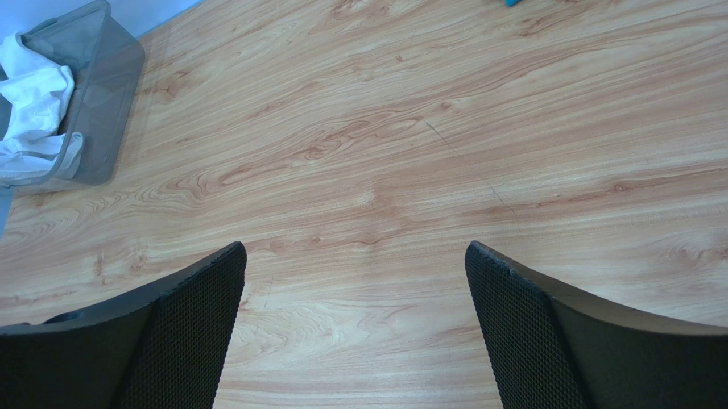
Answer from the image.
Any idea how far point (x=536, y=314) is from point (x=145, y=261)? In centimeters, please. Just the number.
51.2

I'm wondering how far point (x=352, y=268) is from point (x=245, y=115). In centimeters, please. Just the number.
26.1

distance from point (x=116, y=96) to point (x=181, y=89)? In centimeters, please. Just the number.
11.1

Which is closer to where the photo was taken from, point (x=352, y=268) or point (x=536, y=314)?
point (x=536, y=314)

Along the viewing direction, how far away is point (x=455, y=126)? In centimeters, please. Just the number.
34.0

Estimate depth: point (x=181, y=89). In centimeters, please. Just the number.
55.8

